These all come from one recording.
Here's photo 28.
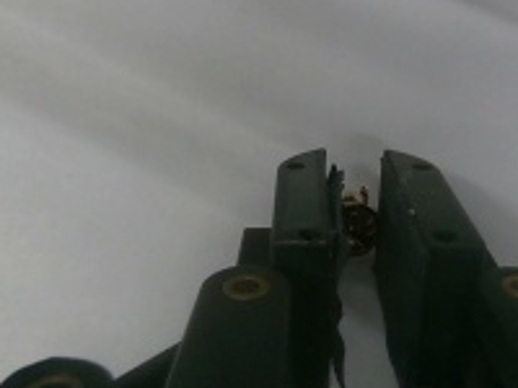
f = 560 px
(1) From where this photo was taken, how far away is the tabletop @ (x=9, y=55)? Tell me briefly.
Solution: Maybe 135 millimetres.
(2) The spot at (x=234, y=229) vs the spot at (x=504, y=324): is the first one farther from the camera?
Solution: yep
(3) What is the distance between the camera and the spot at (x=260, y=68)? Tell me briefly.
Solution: I'd say 128 millimetres.
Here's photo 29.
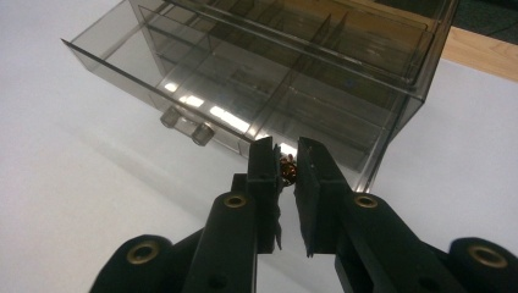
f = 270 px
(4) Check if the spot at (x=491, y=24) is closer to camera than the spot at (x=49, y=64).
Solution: nope
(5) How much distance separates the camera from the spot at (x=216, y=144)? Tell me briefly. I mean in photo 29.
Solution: The camera is 254 millimetres from the spot at (x=216, y=144).
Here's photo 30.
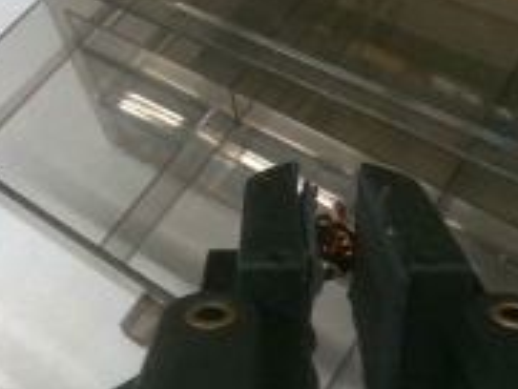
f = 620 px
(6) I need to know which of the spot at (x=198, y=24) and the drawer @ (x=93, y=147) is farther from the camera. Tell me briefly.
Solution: Looks like the drawer @ (x=93, y=147).
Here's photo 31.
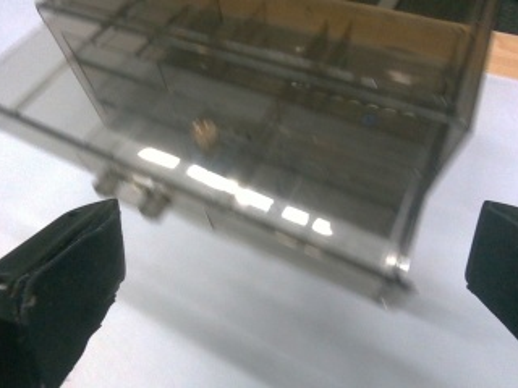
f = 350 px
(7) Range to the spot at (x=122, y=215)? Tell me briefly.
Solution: Maybe 243 millimetres.
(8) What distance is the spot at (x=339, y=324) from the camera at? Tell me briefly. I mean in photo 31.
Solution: The camera is 197 millimetres from the spot at (x=339, y=324).
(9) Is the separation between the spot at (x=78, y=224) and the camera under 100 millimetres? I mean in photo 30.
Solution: nope
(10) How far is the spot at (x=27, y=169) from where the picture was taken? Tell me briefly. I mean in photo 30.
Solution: It's 293 millimetres away.
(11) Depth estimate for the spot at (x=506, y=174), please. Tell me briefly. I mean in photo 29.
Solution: That's 234 millimetres.
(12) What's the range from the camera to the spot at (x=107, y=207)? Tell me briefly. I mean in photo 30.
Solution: 278 millimetres, roughly.
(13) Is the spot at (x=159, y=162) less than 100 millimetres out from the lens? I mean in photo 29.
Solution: nope
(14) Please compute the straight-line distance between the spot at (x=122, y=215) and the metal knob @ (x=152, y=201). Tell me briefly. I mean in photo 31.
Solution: Around 112 millimetres, point to point.
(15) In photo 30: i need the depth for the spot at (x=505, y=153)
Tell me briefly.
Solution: Approximately 156 millimetres.
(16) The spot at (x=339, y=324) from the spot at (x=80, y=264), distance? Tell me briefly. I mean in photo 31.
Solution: Estimated: 163 millimetres.
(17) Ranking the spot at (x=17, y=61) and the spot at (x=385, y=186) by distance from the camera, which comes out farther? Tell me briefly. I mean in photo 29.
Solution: Looks like the spot at (x=17, y=61).
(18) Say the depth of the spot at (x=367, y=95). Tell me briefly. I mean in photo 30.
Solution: Close to 169 millimetres.
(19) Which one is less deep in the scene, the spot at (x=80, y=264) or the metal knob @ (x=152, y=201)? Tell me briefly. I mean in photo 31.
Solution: That's the spot at (x=80, y=264).
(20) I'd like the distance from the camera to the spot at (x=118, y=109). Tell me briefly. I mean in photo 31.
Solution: It's 249 millimetres away.
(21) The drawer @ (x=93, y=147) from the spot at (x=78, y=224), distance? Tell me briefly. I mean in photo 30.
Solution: Roughly 42 millimetres.
